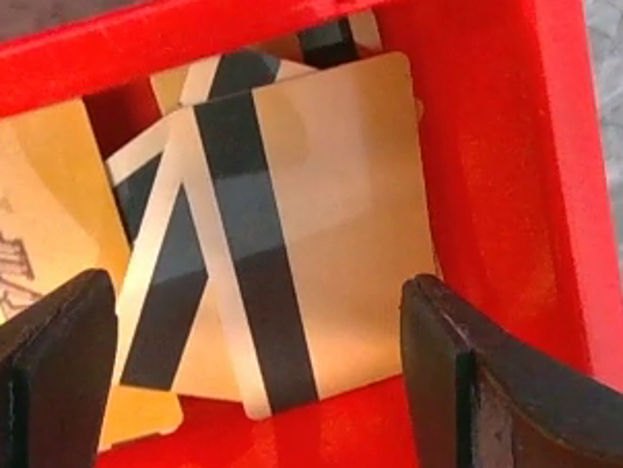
The 3D distance between the spot at pixel (153,394) and the spot at pixel (574,91) comes to 0.121 metres.
The spot at pixel (153,394) sits 0.197 metres from the camera.
Measured from the camera, the spot at pixel (355,304) is 0.201 metres away.
Of the spot at pixel (120,38) and the spot at pixel (186,122), the one with the larger depth is the spot at pixel (186,122).
